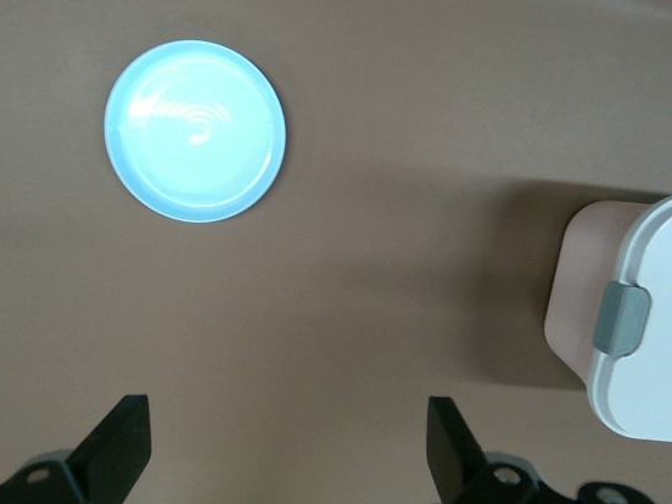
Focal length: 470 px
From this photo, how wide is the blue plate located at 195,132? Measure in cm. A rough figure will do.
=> About 19 cm.
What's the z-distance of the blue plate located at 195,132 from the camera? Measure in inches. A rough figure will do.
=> Estimated at 20 in.
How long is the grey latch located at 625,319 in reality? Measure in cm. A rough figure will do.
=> My estimate is 7 cm.
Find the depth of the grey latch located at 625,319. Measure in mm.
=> Estimated at 410 mm.
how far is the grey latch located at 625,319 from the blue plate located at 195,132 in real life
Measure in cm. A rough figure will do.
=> I get 45 cm.
